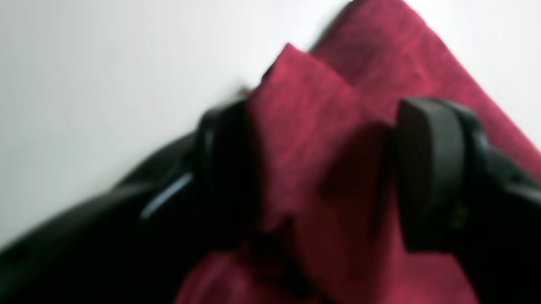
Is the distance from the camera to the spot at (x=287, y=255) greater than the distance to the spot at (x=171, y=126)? no
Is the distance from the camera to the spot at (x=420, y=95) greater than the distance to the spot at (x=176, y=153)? yes
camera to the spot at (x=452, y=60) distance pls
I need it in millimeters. 142 millimeters
